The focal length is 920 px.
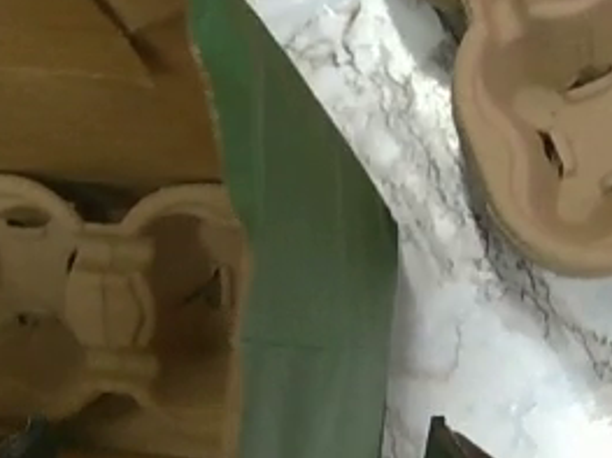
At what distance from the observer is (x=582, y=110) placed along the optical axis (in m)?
0.360

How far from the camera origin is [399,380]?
0.377m

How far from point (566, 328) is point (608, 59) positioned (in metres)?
0.105

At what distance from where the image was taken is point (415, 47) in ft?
1.315

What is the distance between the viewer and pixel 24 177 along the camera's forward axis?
34.6 centimetres

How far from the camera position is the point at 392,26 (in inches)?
15.93

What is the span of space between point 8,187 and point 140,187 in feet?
0.163

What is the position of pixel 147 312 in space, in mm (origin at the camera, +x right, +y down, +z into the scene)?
(-61, 33, 350)

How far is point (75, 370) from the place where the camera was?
1.214ft

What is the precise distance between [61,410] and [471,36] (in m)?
0.215

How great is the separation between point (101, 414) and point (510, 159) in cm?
19.4

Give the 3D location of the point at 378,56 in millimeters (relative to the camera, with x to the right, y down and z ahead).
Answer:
(30, -73, 403)

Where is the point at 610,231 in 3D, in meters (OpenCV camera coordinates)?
(0.104, 0.001, 0.317)

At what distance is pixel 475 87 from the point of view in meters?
0.329

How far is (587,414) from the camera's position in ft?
1.185

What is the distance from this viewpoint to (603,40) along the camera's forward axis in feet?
1.143
